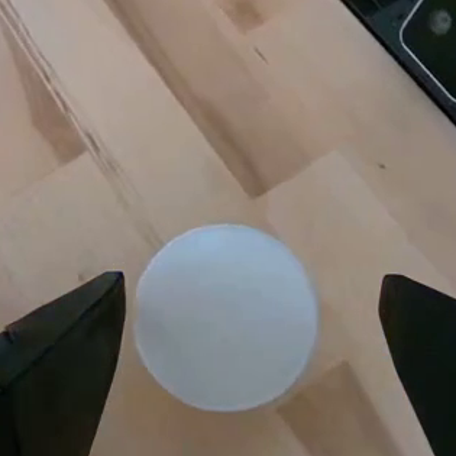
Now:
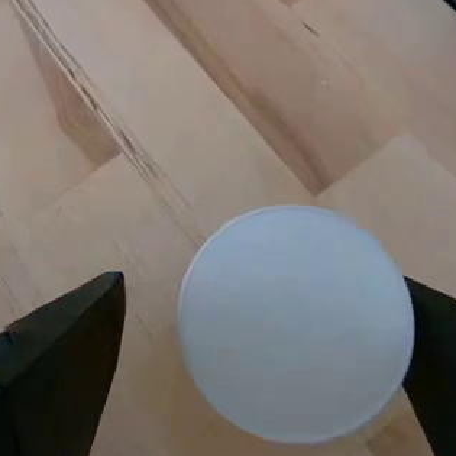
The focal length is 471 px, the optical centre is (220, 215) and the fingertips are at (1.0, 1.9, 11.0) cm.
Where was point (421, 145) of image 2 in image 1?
[348, 163]
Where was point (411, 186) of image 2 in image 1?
[336, 196]
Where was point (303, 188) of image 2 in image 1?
[243, 193]
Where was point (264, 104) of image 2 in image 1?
[215, 119]
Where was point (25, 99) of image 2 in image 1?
[2, 97]
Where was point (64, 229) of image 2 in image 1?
[32, 216]
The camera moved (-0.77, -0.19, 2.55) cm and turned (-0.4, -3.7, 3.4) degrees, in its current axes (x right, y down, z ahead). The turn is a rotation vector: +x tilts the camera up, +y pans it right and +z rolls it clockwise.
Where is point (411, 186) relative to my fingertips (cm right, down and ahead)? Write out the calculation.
Match in image 1: (336, 196)
Lens distortion: small
Without the rotation = (336, 196) rotated by (0.4, 3.7, -3.4) degrees = (367, 184)
Shift in x = 367 − 411 = -44 px
Pixels from centre = 367 − 220 = 147 px
Depth = (focal length × move right − pixels from centre × move ahead) / shift = (471 × (-0.77) − 147 × 2.55) / (-44) = (-362.67 − 374.85) / (-44) = -737.52 / (-44) = 16.8 cm
Right of the camera = (x − centre x) × depth / focal length = (411 − 220) × 16.8 / 471 = 6.8 cm
Down from the camera = (y − centre y) × depth / focal length = (186 − 215) × 16.8 / 471 = -1.0 cm
From the fingertips = (right, down, depth) − fingertips = (6.8, -1.0, 16.8) − (1.0, 1.9, 11.0) = (5.8, -2.9, 5.8) cm
If I closed now, would that point be between the fingertips? no
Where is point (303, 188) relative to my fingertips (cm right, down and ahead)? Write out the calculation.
Match in image 1: (243, 193)
Lens distortion: small
Without the rotation = (243, 193) rotated by (0.4, 3.7, -3.4) degrees = (272, 187)
Shift in x = 272 − 303 = -31 px
Pixels from centre = 272 − 220 = 52 px
Depth = (focal length × move right − pixels from centre × move ahead) / shift = (471 × (-0.77) − 52 × 2.55) / (-31) = (-362.67 − 132.6) / (-31) = -495.27 / (-31) = 16.0 cm
Right of the camera = (x − centre x) × depth / focal length = (303 − 220) × 16.0 / 471 = 2.8 cm
Down from the camera = (y − centre y) × depth / focal length = (188 − 215) × 16.0 / 471 = -0.9 cm
From the fingertips = (right, down, depth) − fingertips = (2.8, -0.9, 16.0) − (1.0, 1.9, 11.0) = (1.8, -2.8, 5.0) cm
If I closed now, would that point be between the fingertips? no
